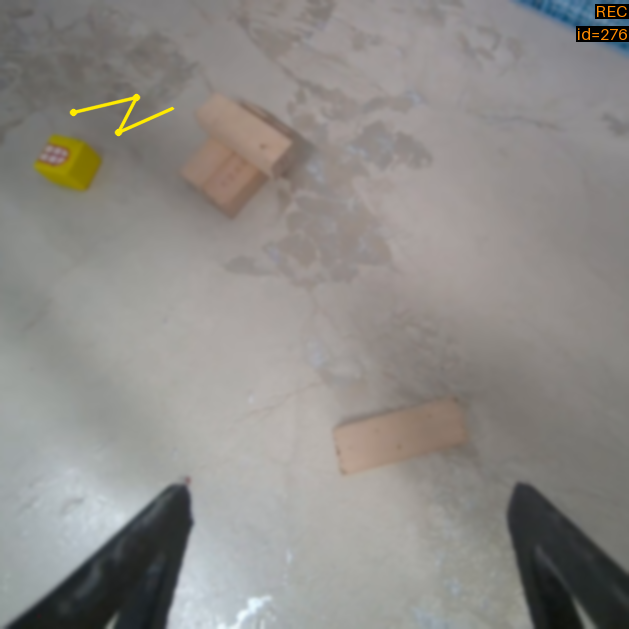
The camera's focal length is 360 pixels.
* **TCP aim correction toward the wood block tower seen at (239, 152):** 77 mm to the left, 67 mm up
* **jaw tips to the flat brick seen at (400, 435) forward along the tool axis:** 87 mm
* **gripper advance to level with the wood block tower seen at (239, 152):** 216 mm
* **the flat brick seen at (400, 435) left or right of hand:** right
